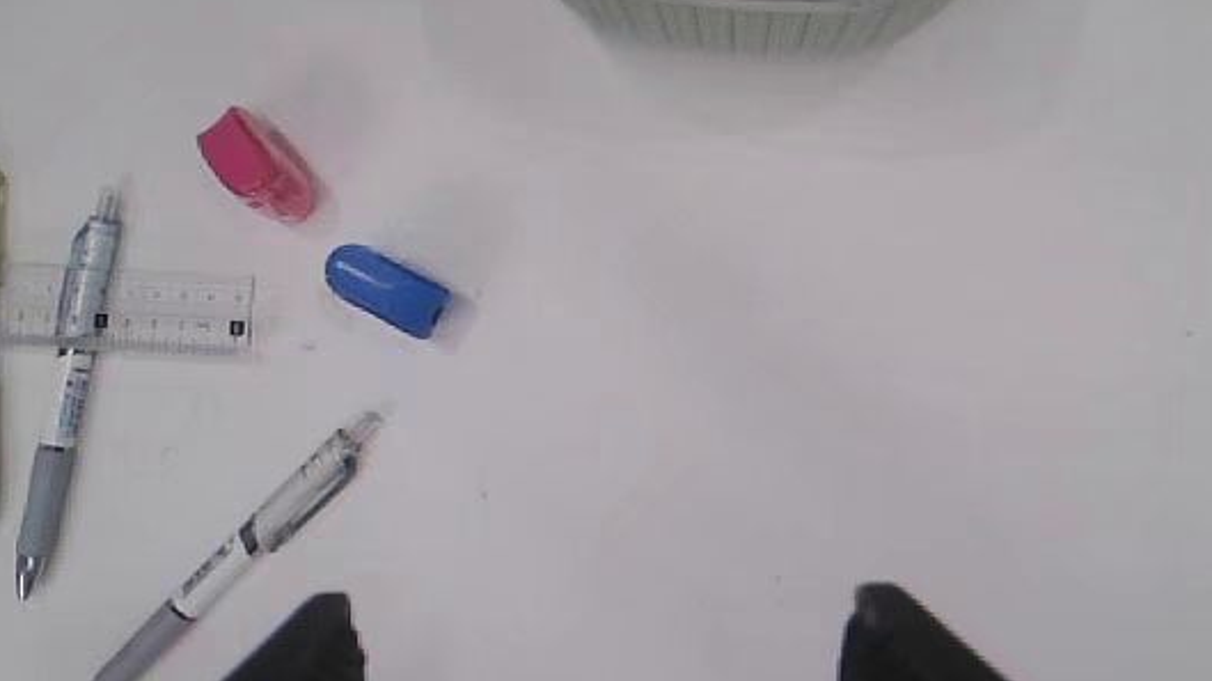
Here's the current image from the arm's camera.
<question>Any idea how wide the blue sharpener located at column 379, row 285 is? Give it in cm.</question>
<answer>1.8</answer>
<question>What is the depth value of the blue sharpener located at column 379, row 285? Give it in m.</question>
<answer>0.366</answer>
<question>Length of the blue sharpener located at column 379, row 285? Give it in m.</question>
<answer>0.041</answer>
